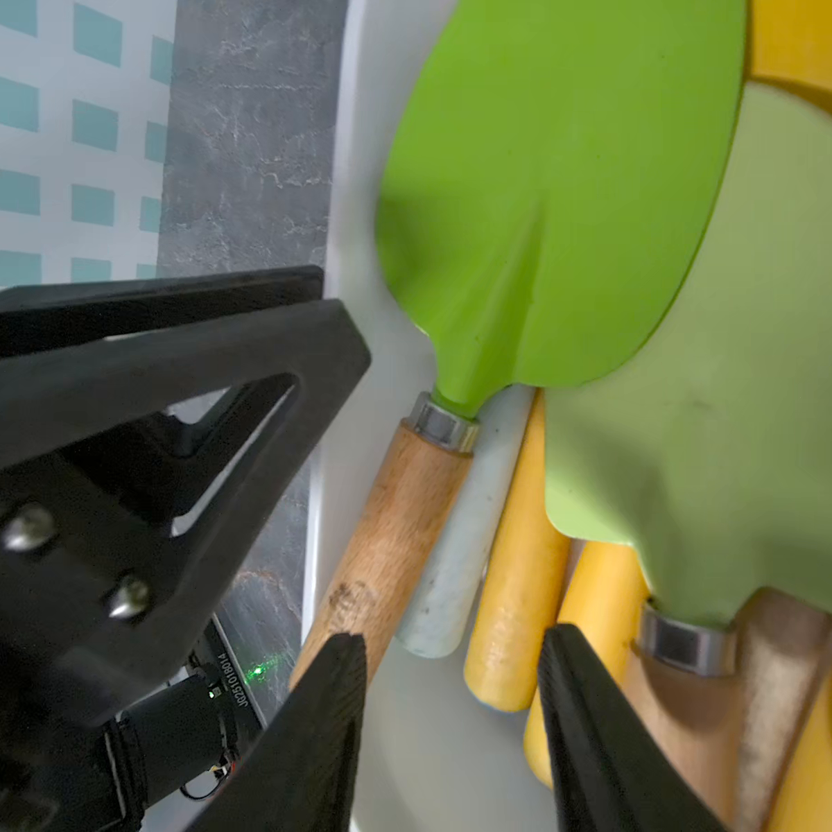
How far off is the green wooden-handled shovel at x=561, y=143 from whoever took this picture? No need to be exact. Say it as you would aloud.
eleven centimetres

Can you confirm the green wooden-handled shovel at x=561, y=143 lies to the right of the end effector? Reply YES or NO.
YES

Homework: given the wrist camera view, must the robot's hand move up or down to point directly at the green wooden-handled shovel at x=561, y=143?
up

